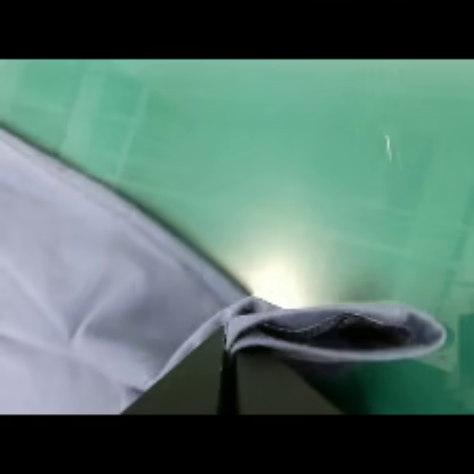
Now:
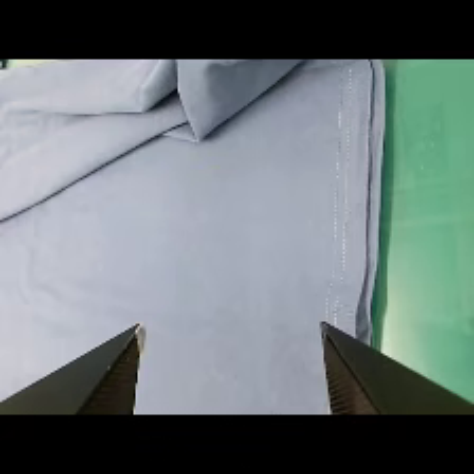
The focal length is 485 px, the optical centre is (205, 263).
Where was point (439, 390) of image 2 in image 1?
on the gripper
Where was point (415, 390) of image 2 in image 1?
on the gripper
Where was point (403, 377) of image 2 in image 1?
on the gripper
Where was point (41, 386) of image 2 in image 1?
on the gripper
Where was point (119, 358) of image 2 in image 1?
on the gripper
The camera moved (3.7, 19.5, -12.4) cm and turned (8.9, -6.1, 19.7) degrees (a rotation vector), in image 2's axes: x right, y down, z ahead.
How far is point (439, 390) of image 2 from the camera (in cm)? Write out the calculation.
Same point in image 1: it moves with the camera, so can't triangulate
Depth ~ 12.0 cm
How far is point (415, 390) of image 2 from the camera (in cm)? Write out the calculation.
Same point in image 1: it moves with the camera, so can't triangulate
Depth ~ 12.0 cm
